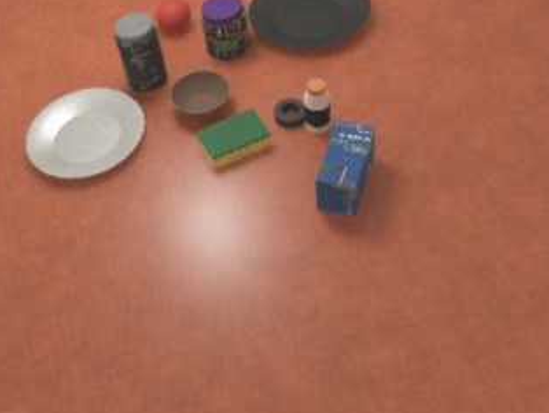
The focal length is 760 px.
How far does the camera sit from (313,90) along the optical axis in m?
1.276

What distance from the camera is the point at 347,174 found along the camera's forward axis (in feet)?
3.908

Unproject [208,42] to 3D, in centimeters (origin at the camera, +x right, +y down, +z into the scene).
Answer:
(-12.5, -31.6, 145.5)

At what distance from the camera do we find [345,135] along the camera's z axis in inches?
48.77

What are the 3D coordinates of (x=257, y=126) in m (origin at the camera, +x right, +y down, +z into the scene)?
(-0.029, -0.138, 1.326)

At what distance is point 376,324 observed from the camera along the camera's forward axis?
44.06 inches

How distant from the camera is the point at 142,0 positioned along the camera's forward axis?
5.323ft

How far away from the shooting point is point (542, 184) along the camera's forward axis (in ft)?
4.091

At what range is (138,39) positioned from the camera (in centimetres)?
133.6

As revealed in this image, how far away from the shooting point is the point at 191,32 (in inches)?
60.75

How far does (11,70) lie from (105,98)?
254mm

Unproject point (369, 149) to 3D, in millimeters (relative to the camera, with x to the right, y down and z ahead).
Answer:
(150, -91, 1237)

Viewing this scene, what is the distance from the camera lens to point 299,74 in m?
1.441

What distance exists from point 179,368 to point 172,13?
73.8 cm
